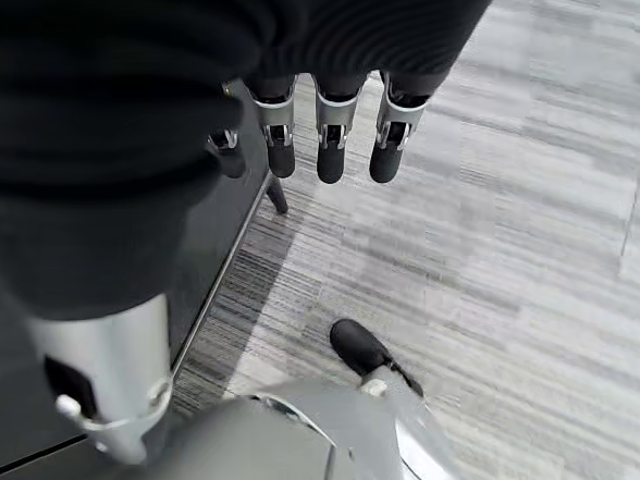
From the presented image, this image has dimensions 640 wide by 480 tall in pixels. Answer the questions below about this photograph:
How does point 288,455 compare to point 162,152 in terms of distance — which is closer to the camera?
point 162,152

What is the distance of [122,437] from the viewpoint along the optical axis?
0.078 meters

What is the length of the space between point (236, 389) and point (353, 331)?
0.237 m

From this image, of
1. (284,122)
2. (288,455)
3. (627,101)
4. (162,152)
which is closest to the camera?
(162,152)

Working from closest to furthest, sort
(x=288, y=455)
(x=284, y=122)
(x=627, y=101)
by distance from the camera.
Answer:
(x=288, y=455) → (x=284, y=122) → (x=627, y=101)

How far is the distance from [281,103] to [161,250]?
0.322 ft

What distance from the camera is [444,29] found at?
0.077 meters

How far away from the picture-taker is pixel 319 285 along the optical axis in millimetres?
642

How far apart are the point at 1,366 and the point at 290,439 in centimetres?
18.2

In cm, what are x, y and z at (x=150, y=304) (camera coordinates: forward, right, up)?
(7.0, -3.5, -1.3)

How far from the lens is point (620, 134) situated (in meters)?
0.666

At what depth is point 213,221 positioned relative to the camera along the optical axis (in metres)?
0.368

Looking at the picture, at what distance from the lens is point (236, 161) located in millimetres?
160

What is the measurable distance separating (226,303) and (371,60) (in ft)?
2.012

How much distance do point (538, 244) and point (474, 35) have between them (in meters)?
0.465

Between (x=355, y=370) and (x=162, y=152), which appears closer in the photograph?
(x=162, y=152)

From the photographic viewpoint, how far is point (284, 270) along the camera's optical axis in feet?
2.155

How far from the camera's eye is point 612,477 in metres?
0.512

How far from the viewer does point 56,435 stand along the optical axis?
0.253 metres

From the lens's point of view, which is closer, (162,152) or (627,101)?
(162,152)

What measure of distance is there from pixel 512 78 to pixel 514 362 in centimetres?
54.9

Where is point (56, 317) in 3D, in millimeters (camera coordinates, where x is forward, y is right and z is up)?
(60, -48, -14)

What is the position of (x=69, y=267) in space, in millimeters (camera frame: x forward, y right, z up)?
(57, -43, -5)
